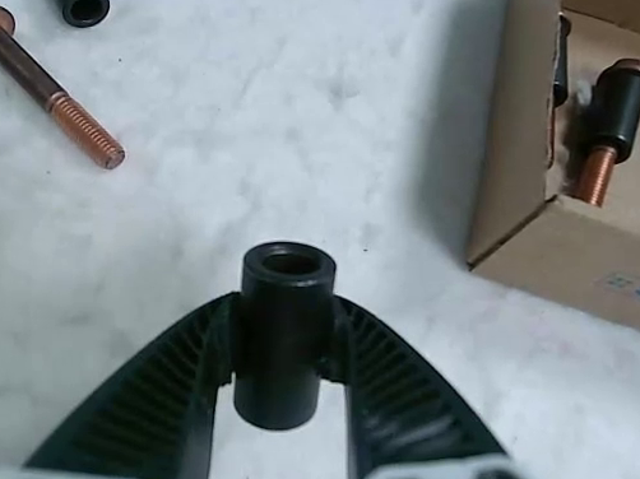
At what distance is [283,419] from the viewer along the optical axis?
0.423ft

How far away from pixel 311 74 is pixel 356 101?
2.1 centimetres

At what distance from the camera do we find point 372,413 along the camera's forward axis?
0.311 ft

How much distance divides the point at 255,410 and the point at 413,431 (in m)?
0.048

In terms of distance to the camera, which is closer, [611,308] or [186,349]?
[186,349]

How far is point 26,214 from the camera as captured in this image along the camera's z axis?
18.1 centimetres

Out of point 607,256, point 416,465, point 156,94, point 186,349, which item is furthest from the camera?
point 156,94

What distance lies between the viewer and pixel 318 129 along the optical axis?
21.2 centimetres

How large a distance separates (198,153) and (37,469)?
13.6cm

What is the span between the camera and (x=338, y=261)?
0.624 feet

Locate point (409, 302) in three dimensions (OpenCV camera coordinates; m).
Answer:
(0.029, 0.020, 0.189)

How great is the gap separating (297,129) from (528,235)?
3.47 inches

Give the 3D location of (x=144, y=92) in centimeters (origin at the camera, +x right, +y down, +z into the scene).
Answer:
(-6.4, -5.4, 20.8)

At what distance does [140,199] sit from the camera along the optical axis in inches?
7.46

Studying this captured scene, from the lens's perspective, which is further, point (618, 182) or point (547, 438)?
point (618, 182)

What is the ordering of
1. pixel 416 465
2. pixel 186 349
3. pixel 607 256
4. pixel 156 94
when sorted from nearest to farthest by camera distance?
pixel 416 465
pixel 186 349
pixel 607 256
pixel 156 94

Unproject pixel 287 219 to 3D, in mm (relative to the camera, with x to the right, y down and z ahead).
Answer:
(-11, -7, 194)

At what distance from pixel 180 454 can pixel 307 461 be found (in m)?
0.086

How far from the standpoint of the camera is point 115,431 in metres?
0.089

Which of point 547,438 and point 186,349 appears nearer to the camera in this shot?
point 186,349

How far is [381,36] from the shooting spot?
9.32 inches

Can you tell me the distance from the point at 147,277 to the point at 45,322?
0.032 m

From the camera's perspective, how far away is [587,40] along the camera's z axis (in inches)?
9.92
